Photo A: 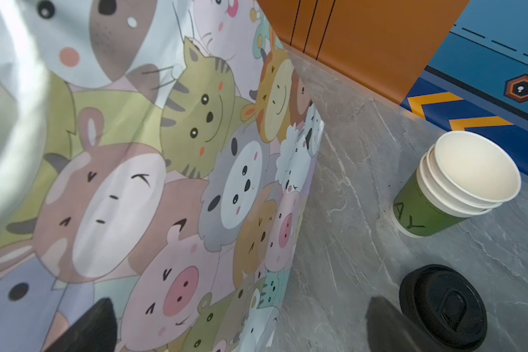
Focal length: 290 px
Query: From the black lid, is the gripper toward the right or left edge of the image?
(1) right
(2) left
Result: (2) left
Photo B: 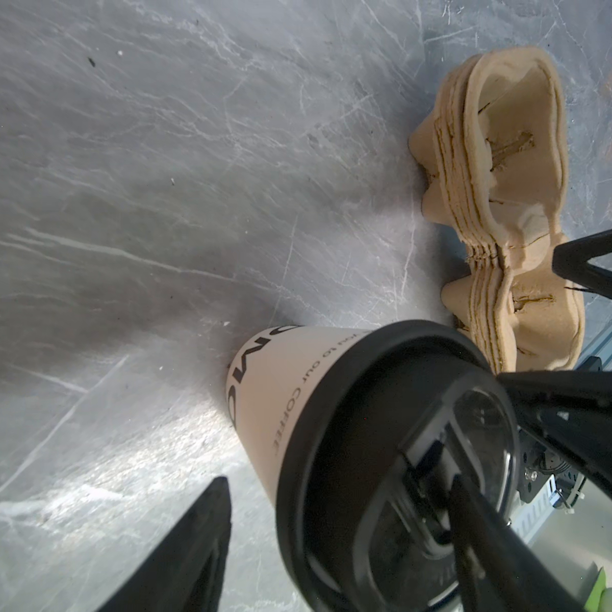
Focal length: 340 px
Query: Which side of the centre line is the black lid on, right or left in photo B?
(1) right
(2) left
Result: (1) right
